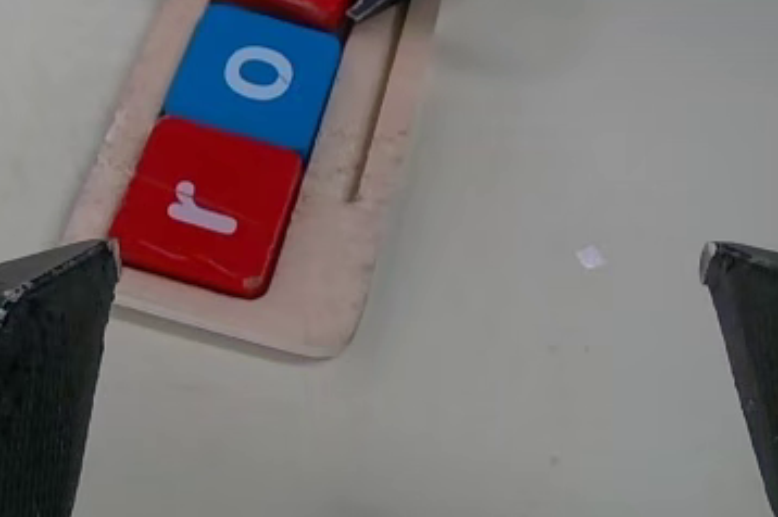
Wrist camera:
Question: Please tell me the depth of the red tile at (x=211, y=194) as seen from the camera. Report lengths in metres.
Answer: Its depth is about 0.171 metres.

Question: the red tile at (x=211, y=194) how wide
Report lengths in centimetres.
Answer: I'd put it at 3.2 centimetres.

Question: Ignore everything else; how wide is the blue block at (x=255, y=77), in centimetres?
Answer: Looks like 3.2 centimetres.

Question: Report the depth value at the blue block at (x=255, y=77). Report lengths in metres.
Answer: Maybe 0.185 metres.

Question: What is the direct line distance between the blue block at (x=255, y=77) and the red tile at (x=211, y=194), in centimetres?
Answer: Just about 3.0 centimetres.

